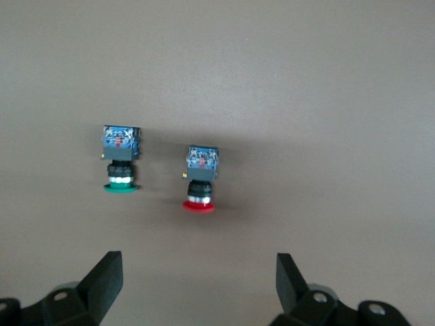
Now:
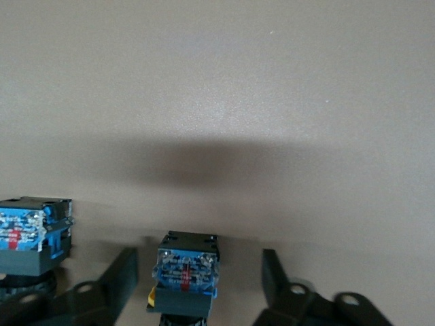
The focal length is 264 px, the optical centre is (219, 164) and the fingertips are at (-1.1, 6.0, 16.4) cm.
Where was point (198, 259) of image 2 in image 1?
[208, 152]
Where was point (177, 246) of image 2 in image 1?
[198, 146]
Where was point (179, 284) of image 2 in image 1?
[198, 165]
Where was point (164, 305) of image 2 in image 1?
[191, 175]
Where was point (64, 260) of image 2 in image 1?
[135, 160]
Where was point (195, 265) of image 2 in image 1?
[207, 155]
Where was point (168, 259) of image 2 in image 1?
[194, 152]
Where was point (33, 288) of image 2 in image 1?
[126, 168]
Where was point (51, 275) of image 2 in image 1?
[131, 166]
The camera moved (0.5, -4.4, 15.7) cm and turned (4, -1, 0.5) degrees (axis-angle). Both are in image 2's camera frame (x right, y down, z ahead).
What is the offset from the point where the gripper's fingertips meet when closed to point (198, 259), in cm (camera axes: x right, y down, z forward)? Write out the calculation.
In image 1: (208, 152)
Lens distortion: small
Without the rotation = (208, 152) rotated by (-4, 1, -0.5) degrees = (213, 171)
Parallax in y = 171 - 259 = -88 px
Pixels from centre = 171 - 164 = 7 px
Depth = (focal length * move down - pixels from centre * move ahead) / parallax = (264 * (-4.4) - 7 * 15.7) / (-88) = (-1161.6 - 109.9) / (-88) = -1271.5 / (-88) = 14.4 cm
Right of the camera = (x - centre x) * depth / focal length = (198 - 219) * 14.4 / 264 = -1.1 cm
Down from the camera = (y - centre y) * depth / focal length = (259 - 164) * 14.4 / 264 = 5.2 cm
From the fingertips = (right, down, depth) - fingertips = (-1.1, 5.2, 14.4) - (-1.1, 6.0, 16.4) = (0.0, -0.8, -2.0) cm
Between the fingers? yes
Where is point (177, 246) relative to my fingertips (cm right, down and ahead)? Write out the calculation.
In image 1: (198, 146)
Lens distortion: small
Without the rotation = (198, 146) rotated by (-4, 1, -0.5) degrees = (203, 165)
Parallax in y = 165 - 246 = -81 px
Pixels from centre = 165 - 164 = 1 px
Depth = (focal length * move down - pixels from centre * move ahead) / parallax = (264 * (-4.4) - 1 * 15.7) / (-81) = (-1161.6 - 15.7) / (-81) = -1177.3 / (-81) = 14.5 cm
Right of the camera = (x - centre x) * depth / focal length = (177 - 219) * 14.5 / 264 = -2.3 cm
Down from the camera = (y - centre y) * depth / focal length = (246 - 164) * 14.5 / 264 = 4.5 cm
From the fingertips = (right, down, depth) - fingertips = (-2.3, 4.5, 14.5) - (-1.1, 6.0, 16.4) = (-1.2, -1.5, -1.9) cm
Between the fingers? maybe
